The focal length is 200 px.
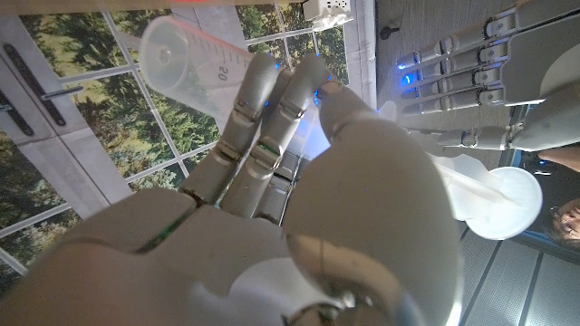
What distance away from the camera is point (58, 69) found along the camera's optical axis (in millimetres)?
358

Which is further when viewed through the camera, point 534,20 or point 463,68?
point 463,68

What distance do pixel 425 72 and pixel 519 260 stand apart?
1.868 m

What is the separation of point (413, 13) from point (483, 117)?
851mm

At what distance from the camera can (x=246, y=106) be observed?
97mm

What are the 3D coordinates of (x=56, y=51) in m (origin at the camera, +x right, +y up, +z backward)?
(-0.410, 0.191, -0.352)

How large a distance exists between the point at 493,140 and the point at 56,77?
65.3 cm

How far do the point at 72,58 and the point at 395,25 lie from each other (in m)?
1.890

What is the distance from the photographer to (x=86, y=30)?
1.204 ft

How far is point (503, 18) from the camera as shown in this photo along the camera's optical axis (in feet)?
0.613

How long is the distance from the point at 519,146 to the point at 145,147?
2.001 feet

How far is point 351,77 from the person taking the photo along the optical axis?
771mm

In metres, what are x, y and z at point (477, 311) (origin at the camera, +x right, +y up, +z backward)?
(1.080, -0.764, -1.192)

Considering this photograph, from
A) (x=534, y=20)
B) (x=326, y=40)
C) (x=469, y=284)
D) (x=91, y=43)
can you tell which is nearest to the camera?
(x=534, y=20)

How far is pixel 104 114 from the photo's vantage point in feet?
1.330

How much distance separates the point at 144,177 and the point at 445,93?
23.02 inches

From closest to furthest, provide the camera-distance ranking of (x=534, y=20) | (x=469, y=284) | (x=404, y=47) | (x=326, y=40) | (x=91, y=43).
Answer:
(x=534, y=20) < (x=91, y=43) < (x=326, y=40) < (x=469, y=284) < (x=404, y=47)

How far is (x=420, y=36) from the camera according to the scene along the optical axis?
4.840 ft

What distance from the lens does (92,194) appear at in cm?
42.6

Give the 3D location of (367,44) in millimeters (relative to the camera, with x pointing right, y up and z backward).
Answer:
(265, 415, -725)

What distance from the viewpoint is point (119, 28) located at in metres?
0.391

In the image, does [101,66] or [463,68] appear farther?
[101,66]
